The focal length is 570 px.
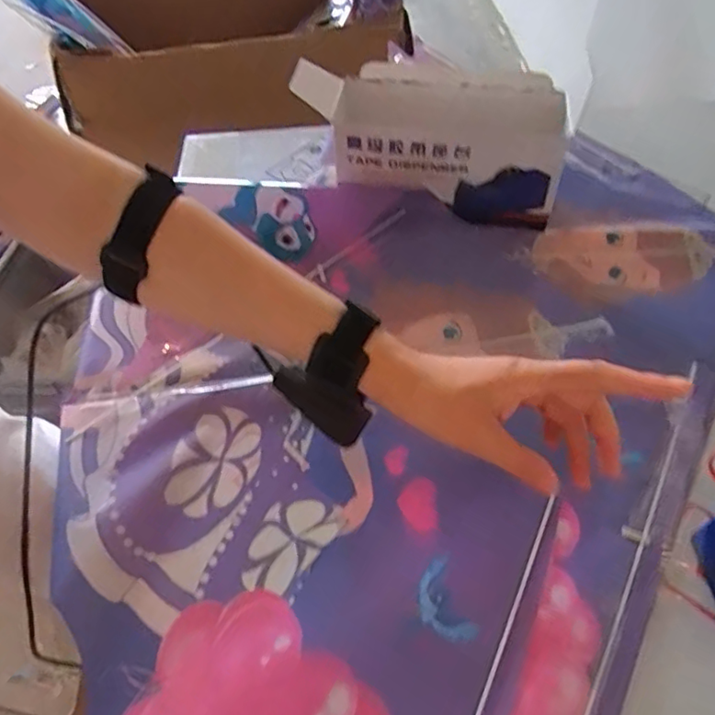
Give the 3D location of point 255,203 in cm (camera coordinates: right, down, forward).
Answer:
(-9.5, -14.4, 54.2)

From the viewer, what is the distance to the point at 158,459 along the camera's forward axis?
0.423 m

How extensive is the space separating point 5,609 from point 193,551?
0.586 metres

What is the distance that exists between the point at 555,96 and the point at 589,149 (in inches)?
4.75

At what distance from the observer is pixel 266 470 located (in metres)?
0.422

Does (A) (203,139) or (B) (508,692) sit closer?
(B) (508,692)

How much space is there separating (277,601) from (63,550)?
0.471ft

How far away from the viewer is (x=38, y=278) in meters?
1.046

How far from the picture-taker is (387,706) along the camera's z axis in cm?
32.4

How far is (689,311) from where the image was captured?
1.634 ft

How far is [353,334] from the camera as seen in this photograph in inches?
13.88

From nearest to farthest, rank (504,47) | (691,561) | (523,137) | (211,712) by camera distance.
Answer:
(211,712)
(691,561)
(523,137)
(504,47)

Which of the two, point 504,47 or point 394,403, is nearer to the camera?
point 394,403

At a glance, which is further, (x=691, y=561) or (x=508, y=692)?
(x=691, y=561)

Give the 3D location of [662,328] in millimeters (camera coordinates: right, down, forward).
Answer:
(260, -25, 483)

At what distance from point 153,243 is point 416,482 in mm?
236

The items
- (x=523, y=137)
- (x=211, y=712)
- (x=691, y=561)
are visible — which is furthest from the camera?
(x=523, y=137)

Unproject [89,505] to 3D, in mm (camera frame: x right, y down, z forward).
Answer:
(-183, 101, 393)

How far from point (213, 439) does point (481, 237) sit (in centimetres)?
30.7

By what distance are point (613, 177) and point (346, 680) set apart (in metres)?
0.544

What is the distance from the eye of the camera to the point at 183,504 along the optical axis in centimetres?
40.4

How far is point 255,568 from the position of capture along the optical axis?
0.374m

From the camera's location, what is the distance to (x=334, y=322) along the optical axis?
35.5 centimetres
